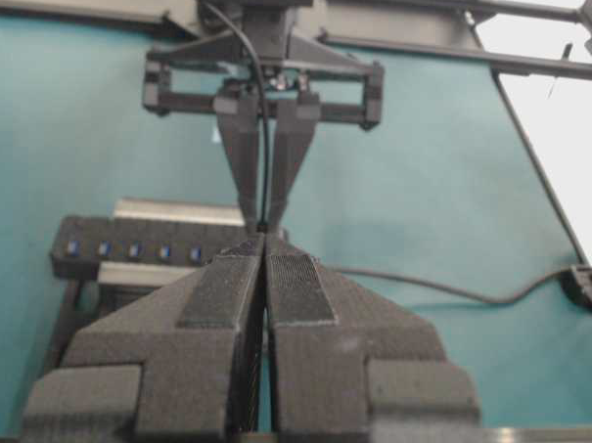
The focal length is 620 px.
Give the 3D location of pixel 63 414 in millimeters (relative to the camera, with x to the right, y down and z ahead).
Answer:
(-27, 22, 71)

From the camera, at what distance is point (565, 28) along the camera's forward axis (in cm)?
93.2

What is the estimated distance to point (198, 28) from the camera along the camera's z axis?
745 millimetres

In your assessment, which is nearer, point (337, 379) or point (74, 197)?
point (337, 379)

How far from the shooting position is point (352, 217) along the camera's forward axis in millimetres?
567

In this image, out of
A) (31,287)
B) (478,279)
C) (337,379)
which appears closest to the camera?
(337,379)

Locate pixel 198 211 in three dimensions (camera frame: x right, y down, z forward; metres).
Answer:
(-0.074, -0.007, 0.468)

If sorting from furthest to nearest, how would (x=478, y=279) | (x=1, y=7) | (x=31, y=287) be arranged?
(x=1, y=7)
(x=478, y=279)
(x=31, y=287)

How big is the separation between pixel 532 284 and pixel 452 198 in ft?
0.387

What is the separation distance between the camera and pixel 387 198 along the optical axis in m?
0.594

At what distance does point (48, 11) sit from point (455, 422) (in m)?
0.801

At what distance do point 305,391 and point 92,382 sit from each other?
0.026m

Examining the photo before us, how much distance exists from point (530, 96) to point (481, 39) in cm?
14.1

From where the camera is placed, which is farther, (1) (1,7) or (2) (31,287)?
(1) (1,7)

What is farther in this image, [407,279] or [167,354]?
[407,279]

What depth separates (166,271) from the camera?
42.0 cm

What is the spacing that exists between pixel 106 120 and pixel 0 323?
254mm

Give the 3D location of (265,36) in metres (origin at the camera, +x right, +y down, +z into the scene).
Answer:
(-0.019, -0.114, 0.385)

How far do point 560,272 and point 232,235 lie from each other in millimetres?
292

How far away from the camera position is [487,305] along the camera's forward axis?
0.512 m

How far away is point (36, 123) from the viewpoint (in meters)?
0.604

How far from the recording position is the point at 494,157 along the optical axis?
0.665 meters

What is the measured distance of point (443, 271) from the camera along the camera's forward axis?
534mm
